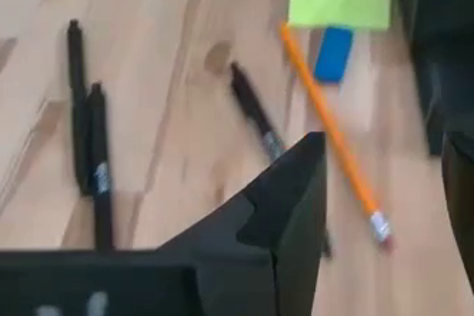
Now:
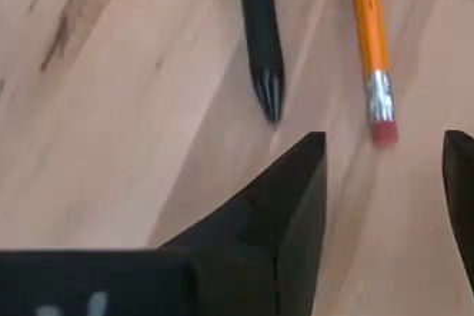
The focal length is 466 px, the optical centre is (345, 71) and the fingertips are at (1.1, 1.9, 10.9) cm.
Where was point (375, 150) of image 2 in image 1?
[387, 257]
